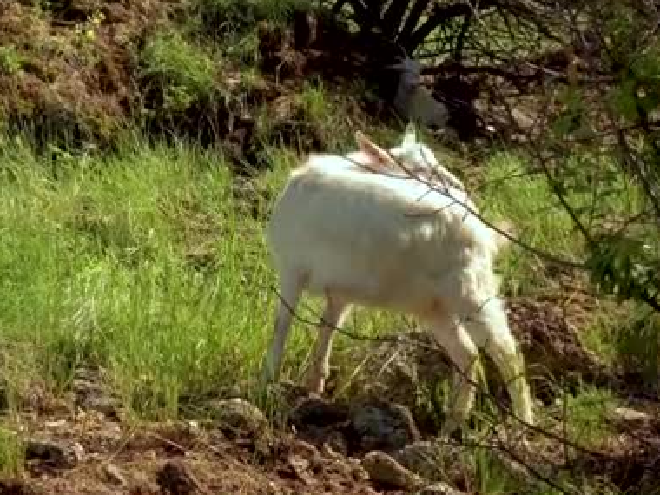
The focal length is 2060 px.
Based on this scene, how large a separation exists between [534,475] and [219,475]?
1018mm

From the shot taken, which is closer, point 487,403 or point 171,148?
point 487,403

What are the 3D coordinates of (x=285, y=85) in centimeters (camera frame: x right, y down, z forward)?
(-22, -82, 1038)

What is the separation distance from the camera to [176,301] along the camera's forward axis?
6.99 metres

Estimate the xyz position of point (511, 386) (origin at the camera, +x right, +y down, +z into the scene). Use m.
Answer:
(0.57, 0.43, 6.45)

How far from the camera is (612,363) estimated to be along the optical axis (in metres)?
7.20

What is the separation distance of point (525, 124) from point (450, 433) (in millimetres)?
3581

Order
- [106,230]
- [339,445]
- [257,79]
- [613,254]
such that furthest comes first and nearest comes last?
[257,79], [106,230], [339,445], [613,254]

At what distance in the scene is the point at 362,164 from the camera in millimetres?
6512

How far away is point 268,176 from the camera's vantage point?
9369mm

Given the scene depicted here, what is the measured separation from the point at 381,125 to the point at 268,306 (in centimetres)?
337

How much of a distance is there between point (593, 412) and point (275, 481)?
1148mm

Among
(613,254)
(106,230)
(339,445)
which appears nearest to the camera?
(613,254)

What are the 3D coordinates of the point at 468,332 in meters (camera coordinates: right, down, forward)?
(0.43, 0.27, 6.47)

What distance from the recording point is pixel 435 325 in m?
6.47

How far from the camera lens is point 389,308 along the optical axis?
6.44 metres

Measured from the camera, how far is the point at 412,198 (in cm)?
636

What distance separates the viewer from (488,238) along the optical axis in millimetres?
6483

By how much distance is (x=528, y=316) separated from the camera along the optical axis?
23.8 ft

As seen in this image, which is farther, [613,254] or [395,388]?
[395,388]

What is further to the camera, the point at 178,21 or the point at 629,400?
the point at 178,21

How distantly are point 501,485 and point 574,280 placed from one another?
2.09 m

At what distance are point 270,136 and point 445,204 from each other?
144 inches
